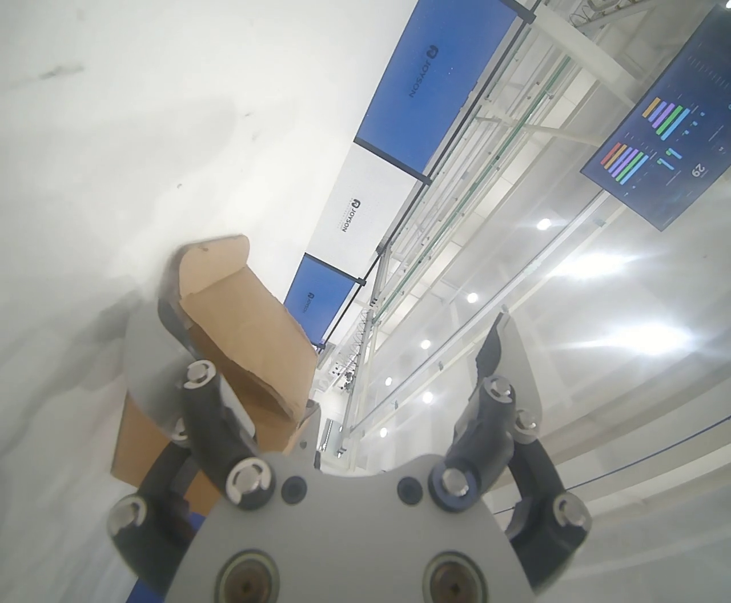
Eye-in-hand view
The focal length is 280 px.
Measured from the camera, point (x=223, y=65) is 0.08 m away.
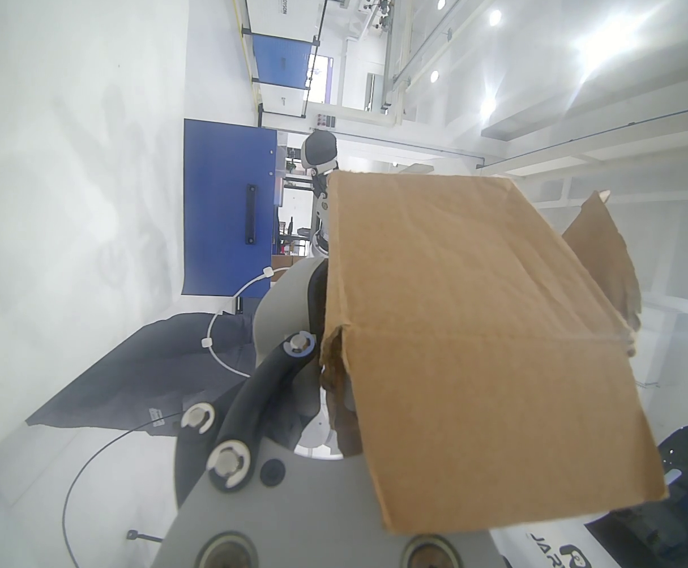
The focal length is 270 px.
Measured from the camera, point (x=214, y=95) is 2.86 m away.
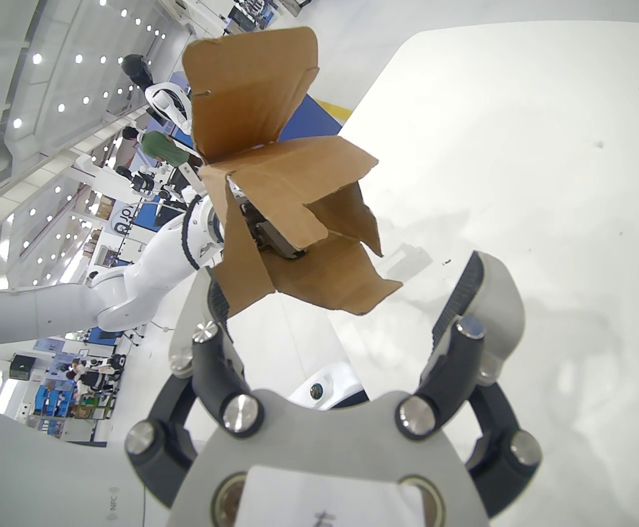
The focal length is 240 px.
Measured from the camera, point (x=245, y=153) is 0.17 m away.
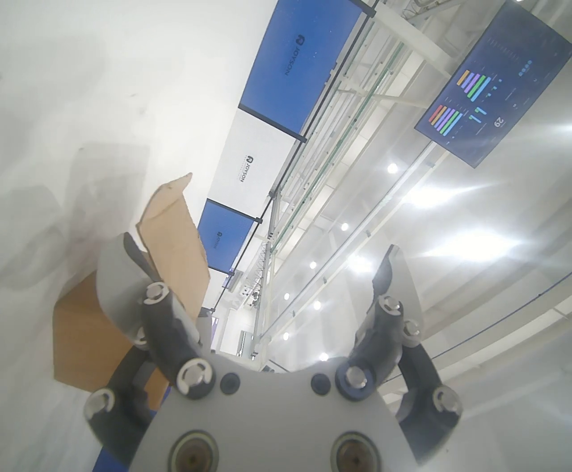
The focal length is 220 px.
Measured from the camera, point (x=458, y=444) is 3.39 m away.
